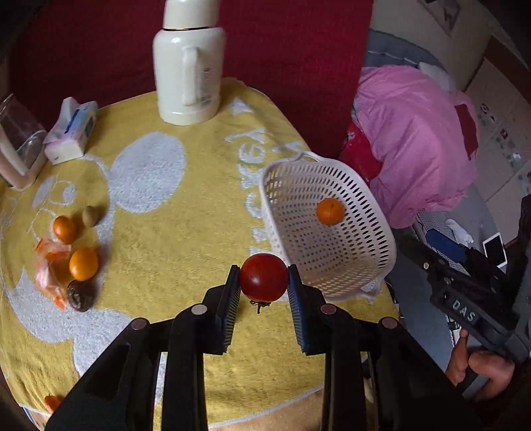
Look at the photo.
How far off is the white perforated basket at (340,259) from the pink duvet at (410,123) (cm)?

94 cm

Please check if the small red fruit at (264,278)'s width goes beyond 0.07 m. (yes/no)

No

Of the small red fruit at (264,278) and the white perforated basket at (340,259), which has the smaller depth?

The small red fruit

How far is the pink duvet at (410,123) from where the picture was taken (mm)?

732 mm

